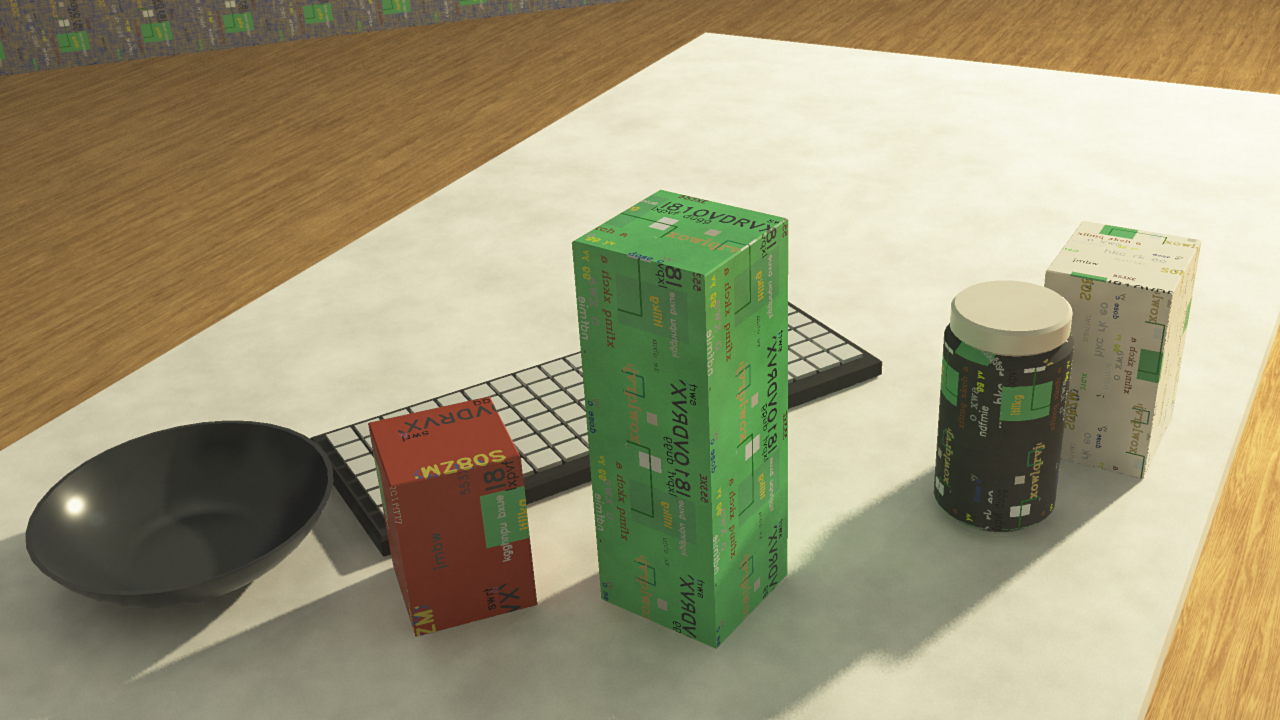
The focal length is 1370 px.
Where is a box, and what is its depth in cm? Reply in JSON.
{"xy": [454, 514], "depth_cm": 69.3}
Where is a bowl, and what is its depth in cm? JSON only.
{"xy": [180, 513], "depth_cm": 82.3}
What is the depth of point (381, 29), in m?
4.04
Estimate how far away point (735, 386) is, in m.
0.64
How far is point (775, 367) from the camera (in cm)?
67.3
